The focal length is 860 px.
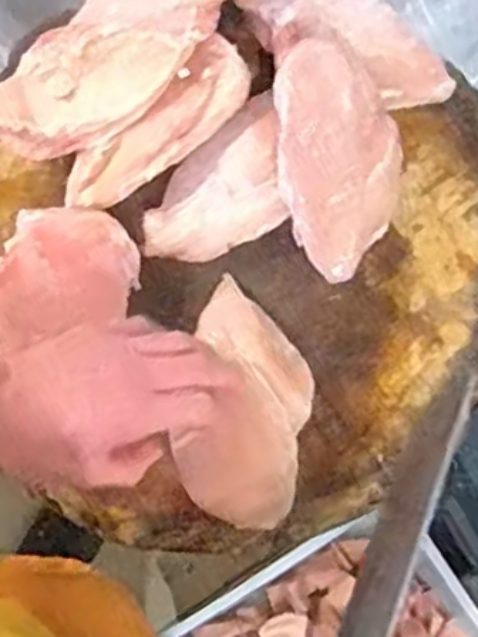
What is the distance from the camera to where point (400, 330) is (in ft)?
2.02

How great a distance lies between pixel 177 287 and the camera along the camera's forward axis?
63.1 cm

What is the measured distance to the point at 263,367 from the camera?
1.886 feet

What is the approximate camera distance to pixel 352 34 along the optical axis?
651mm

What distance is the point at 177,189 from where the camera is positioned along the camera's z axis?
641mm

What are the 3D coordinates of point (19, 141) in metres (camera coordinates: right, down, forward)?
(-0.162, -0.130, 0.629)

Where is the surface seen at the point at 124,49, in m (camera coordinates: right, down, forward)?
(-0.082, -0.192, 0.612)

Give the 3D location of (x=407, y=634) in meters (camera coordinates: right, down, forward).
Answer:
(0.247, 0.466, 1.263)

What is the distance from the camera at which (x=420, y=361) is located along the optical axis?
607mm

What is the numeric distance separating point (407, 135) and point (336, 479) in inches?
10.37

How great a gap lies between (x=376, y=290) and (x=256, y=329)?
0.316 feet

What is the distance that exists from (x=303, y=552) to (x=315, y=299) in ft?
2.41

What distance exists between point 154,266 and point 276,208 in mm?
100

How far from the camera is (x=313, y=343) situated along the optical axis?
2.036ft

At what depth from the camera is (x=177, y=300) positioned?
24.77 inches

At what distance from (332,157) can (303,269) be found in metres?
0.09

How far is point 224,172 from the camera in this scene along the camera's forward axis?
0.62 metres

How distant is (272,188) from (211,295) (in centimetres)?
8.8
